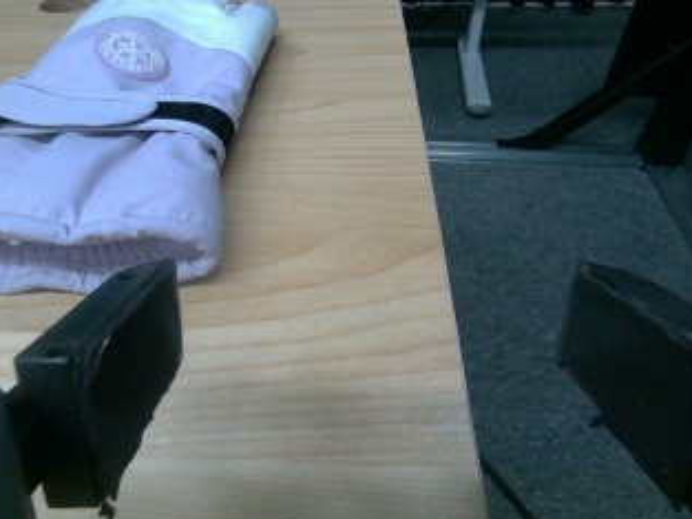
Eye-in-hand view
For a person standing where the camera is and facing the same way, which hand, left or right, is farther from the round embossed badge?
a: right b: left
a: right

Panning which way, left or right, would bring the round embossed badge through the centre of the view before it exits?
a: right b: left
b: left

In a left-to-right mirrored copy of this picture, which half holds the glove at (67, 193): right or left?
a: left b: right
b: right

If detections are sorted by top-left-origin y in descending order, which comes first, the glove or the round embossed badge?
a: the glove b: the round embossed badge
a: the glove

